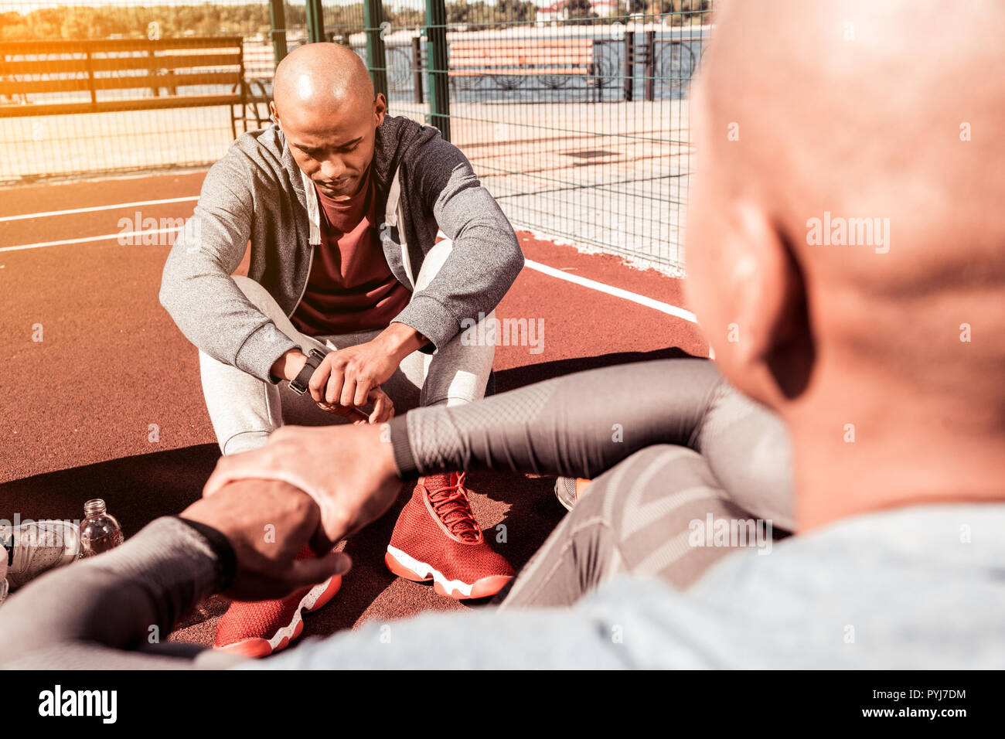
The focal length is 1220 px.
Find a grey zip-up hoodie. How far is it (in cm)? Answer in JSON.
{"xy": [295, 233], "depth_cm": 221.1}
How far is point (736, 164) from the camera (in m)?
1.075
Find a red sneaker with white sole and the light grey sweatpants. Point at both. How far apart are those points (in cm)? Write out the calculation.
Red sneaker with white sole: pixel (445, 542), depth ~ 202.6 cm
Light grey sweatpants: pixel (284, 405), depth ~ 213.5 cm
Offset across the image ~ 36.6 cm
Depth offset = 213.5 - 202.6 = 10.9 cm
Distance = sqrt(offset across the image**2 + depth offset**2) = sqrt(36.6**2 + 10.9**2) = 38.2 cm
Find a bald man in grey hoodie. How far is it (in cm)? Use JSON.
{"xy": [345, 300], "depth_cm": 228.2}
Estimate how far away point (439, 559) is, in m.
2.024
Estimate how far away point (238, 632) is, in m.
1.880
